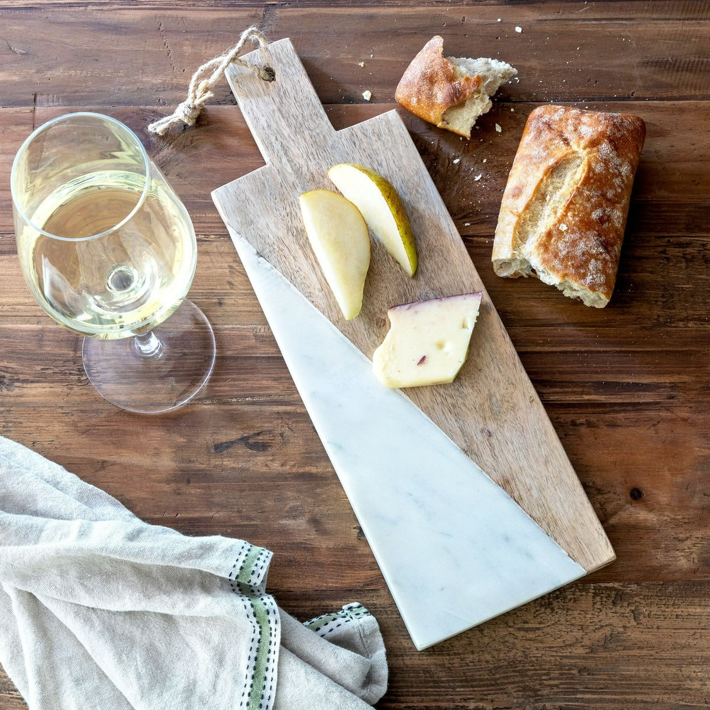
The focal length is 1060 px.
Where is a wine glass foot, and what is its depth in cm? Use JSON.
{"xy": [154, 362], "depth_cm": 69.5}
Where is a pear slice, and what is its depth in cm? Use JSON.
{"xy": [338, 245], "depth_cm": 67.8}
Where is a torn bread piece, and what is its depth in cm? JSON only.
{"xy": [568, 201], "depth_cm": 66.5}
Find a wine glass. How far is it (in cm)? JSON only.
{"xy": [113, 259], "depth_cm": 56.0}
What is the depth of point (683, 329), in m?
0.70
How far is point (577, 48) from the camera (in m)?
0.73
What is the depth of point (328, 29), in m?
0.73
